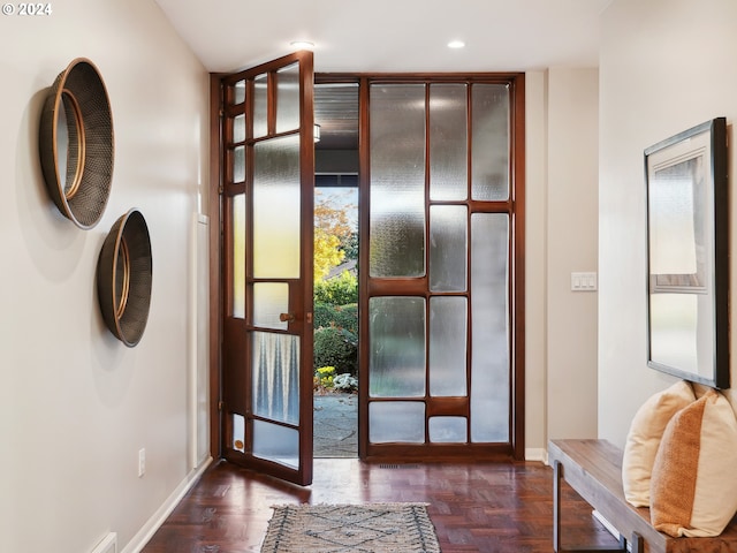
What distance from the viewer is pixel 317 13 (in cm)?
318

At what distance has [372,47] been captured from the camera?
12.0 feet

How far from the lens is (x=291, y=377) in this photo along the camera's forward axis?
3744mm

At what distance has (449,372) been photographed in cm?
420

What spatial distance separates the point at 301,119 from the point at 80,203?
169 centimetres

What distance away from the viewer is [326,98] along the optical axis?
17.4 ft

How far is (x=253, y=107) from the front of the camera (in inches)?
156

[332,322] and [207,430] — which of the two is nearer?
[207,430]

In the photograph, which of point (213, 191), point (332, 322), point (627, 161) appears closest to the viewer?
point (627, 161)

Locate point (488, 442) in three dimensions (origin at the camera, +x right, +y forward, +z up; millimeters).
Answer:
(785, 4215, -1085)

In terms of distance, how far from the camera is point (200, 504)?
332 centimetres

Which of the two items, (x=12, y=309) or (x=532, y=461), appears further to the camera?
(x=532, y=461)

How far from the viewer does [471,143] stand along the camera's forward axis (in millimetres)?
4188

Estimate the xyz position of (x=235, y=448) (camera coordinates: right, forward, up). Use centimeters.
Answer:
(-84, 407, -108)

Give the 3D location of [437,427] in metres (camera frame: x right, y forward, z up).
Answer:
(0.45, 4.21, -0.99)

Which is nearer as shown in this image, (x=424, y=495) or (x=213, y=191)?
(x=424, y=495)

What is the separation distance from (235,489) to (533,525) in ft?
5.26

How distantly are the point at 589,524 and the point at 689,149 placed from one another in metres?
1.83

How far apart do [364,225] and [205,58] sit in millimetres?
1384

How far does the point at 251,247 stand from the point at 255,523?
5.33 feet

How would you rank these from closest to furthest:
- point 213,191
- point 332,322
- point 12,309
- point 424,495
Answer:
1. point 12,309
2. point 424,495
3. point 213,191
4. point 332,322

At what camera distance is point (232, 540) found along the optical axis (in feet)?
9.34

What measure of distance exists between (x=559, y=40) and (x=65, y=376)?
2.97 meters
